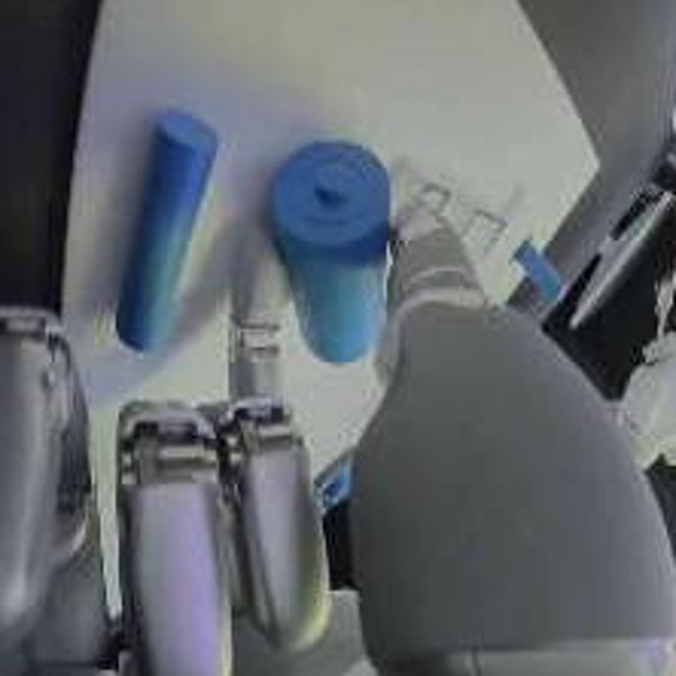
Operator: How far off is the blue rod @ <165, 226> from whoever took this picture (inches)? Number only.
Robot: 3.2
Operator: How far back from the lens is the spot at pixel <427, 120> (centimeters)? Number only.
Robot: 14.1
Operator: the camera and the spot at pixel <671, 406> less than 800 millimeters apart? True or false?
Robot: true
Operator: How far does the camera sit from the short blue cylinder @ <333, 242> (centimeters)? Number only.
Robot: 11.3
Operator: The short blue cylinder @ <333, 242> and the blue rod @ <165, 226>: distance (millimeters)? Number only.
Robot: 47
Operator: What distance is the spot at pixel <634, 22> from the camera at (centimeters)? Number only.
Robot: 19.5
